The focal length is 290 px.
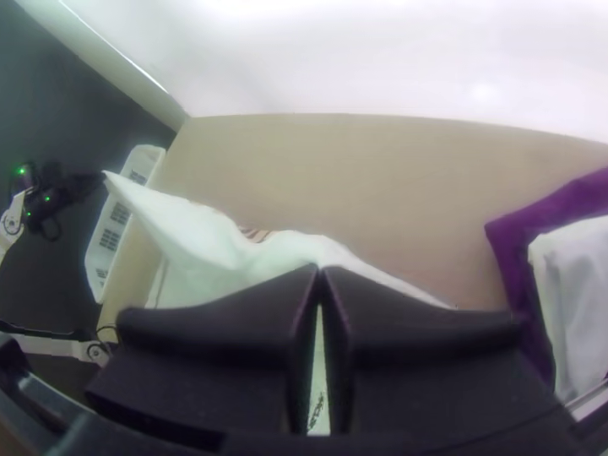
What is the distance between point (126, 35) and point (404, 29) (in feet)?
3.02

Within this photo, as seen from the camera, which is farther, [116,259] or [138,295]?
[116,259]

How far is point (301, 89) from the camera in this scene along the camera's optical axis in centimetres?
65.2

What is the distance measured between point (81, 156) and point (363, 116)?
1.61 meters

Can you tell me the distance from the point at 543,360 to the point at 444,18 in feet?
1.45

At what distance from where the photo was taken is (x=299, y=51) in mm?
518

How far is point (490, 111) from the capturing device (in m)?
0.42

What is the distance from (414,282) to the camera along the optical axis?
308mm

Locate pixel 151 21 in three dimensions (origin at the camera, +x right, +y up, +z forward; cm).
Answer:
(-44.8, 55.9, 57.8)

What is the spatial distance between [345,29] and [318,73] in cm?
15.8

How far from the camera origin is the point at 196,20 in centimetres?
52.7

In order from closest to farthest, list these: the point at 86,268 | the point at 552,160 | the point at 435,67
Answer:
the point at 552,160 < the point at 435,67 < the point at 86,268

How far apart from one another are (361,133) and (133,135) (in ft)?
5.21

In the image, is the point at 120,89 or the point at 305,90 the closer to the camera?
the point at 305,90

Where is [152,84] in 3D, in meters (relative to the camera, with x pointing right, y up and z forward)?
(-0.694, 0.614, 1.054)

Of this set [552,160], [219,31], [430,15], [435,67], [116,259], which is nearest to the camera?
[552,160]

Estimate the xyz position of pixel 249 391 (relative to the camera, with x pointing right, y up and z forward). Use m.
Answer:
(-0.008, -0.024, 0.037)

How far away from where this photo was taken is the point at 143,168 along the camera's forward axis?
1072 millimetres

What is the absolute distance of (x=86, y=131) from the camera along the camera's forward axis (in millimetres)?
1238

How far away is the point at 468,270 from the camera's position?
10.91 inches

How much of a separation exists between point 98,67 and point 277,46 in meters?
1.30

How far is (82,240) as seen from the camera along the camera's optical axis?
1093 millimetres

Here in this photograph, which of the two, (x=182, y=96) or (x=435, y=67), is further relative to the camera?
(x=182, y=96)
